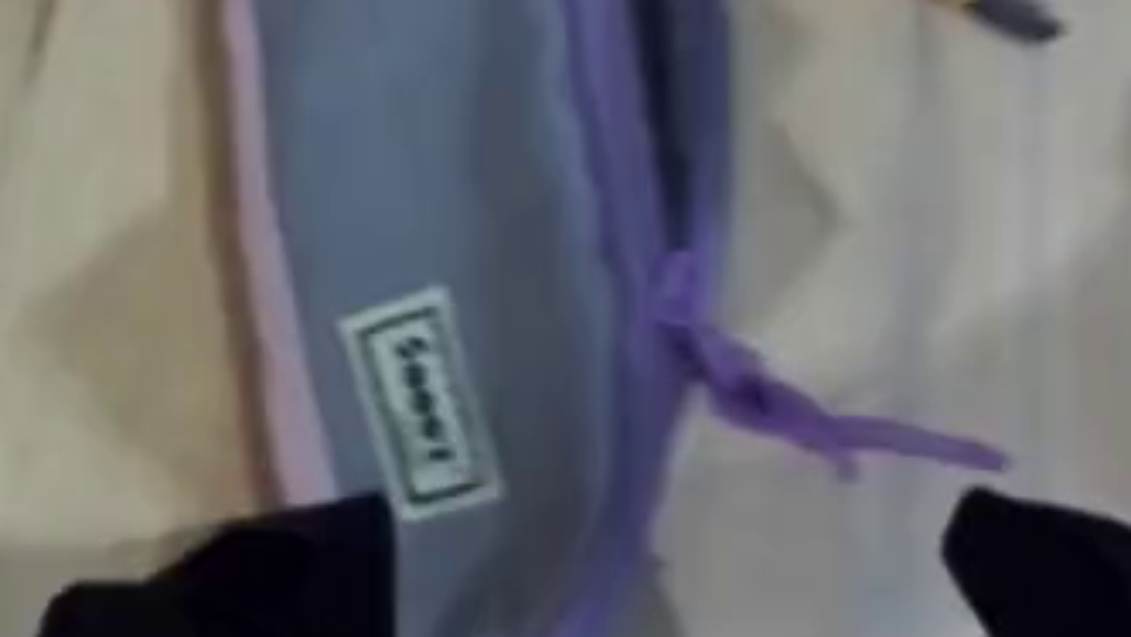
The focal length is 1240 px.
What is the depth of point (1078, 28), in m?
0.40
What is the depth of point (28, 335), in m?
0.26
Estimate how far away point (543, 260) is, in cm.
20.1
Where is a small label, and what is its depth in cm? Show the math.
Location: (407, 342)
Edges: (393, 304), (451, 510)
Size in pixels = sqrt((451 - 393)^2 + (510 - 304)^2) = 214 px
True size: about 3.8 cm
Distance = focal length * true size / size in pixels = 1240 * 3.8 / 214 = 22.0 cm
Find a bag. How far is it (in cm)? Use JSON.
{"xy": [475, 22], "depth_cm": 20.0}
